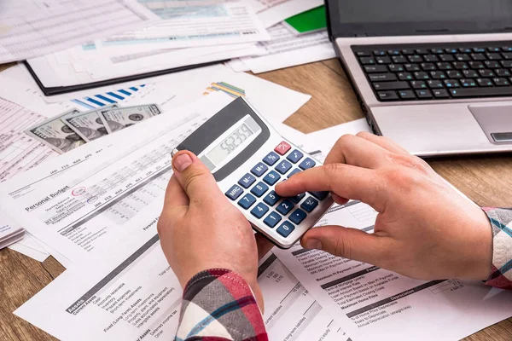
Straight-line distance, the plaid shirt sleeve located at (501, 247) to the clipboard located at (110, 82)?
Best guess: 0.482 m.
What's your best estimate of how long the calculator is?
0.135 m or so.
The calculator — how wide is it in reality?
Something like 0.076 m.
